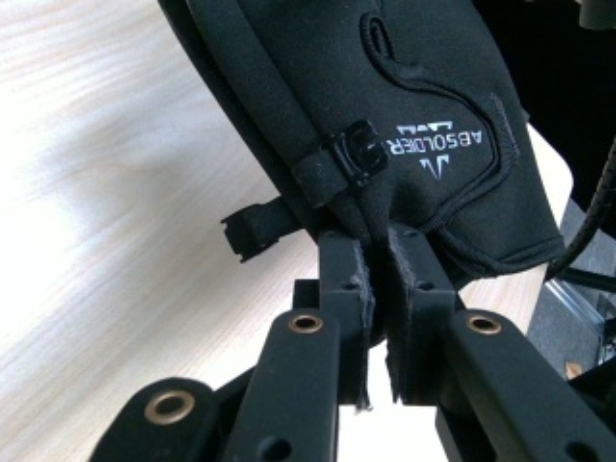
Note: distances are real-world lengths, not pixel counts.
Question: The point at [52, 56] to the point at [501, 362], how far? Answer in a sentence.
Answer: Measured point to point, the point at [52, 56] and the point at [501, 362] are 246 mm apart.

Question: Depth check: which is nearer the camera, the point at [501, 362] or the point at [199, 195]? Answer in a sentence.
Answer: Of the two, the point at [501, 362] and the point at [199, 195], the one nearest the camera is the point at [501, 362].

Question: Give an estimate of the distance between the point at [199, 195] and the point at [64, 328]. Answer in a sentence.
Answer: Measured point to point, the point at [199, 195] and the point at [64, 328] are 85 mm apart.

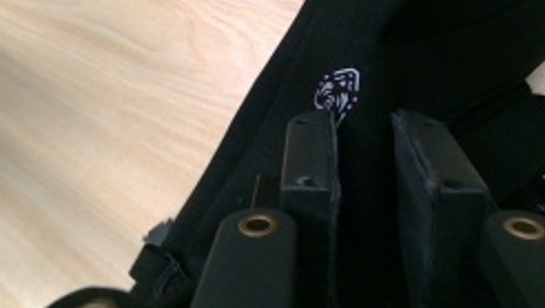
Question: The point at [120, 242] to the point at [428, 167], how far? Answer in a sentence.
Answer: Measured point to point, the point at [120, 242] and the point at [428, 167] are 165 mm apart.

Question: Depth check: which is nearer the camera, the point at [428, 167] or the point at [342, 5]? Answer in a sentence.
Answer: Of the two, the point at [428, 167] and the point at [342, 5], the one nearest the camera is the point at [428, 167].

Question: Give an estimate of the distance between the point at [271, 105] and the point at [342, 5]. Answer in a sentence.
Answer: Measured point to point, the point at [271, 105] and the point at [342, 5] are 29 mm apart.

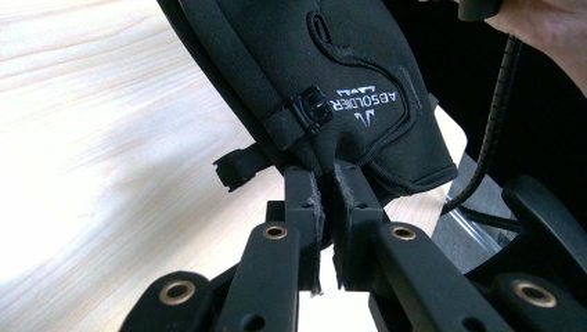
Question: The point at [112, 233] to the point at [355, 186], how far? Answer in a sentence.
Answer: Measured point to point, the point at [112, 233] and the point at [355, 186] are 183 mm apart.

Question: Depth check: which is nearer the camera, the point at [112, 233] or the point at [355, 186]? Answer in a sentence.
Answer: Of the two, the point at [112, 233] and the point at [355, 186], the one nearest the camera is the point at [355, 186].

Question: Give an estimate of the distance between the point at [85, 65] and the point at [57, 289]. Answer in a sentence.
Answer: Measured point to point, the point at [85, 65] and the point at [57, 289] are 174 mm apart.

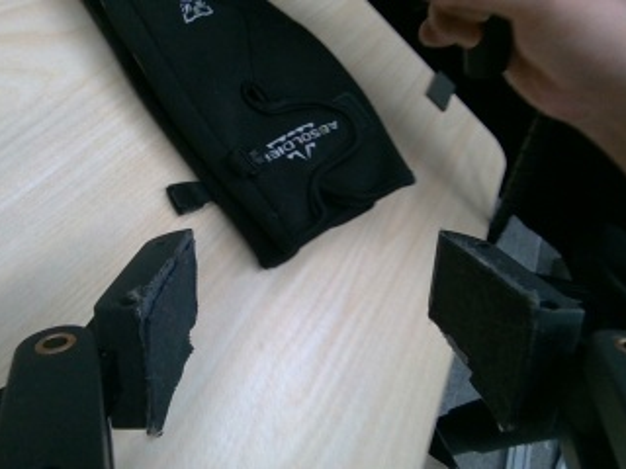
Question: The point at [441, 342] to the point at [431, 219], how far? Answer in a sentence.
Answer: Measured point to point, the point at [441, 342] and the point at [431, 219] are 79 mm apart.

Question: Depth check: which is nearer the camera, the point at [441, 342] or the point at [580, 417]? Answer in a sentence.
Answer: Of the two, the point at [441, 342] and the point at [580, 417], the one nearest the camera is the point at [580, 417].

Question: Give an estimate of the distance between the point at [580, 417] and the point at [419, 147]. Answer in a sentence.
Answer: Measured point to point, the point at [580, 417] and the point at [419, 147] are 255 mm apart.

